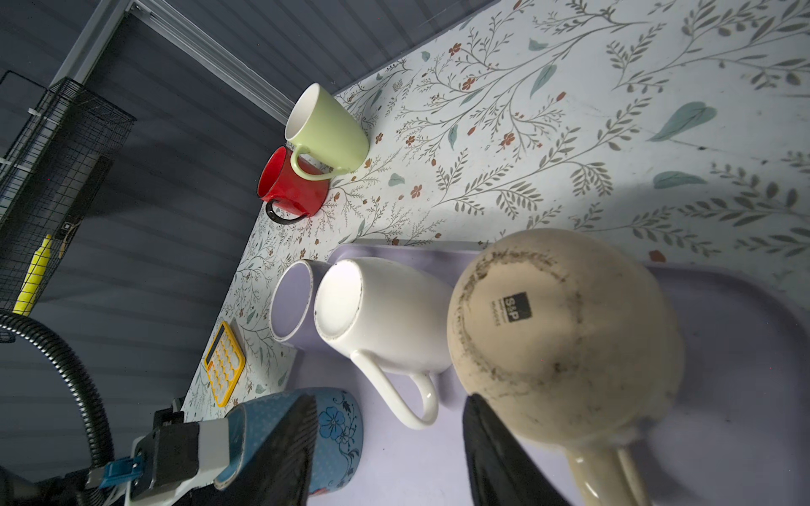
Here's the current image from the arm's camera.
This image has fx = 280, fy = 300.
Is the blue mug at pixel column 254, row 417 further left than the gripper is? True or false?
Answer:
True
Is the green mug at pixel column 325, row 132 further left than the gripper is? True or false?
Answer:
True
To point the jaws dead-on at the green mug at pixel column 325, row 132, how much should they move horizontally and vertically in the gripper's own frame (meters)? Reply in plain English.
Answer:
Aligning the claw with the green mug at pixel column 325, row 132 in the end effector's frame takes 0.083 meters left and 0.045 meters up.
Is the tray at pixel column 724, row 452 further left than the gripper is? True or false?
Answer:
False
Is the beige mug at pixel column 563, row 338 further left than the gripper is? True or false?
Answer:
False
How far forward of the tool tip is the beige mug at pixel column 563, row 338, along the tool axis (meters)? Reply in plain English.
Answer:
Measured along the approach axis, the fingertips are short of the beige mug at pixel column 563, row 338 by 0.019 meters.
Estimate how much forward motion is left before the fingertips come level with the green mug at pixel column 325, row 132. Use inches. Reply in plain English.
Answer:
The approach-axis offset between the TCP and the green mug at pixel column 325, row 132 is 13.4 inches.
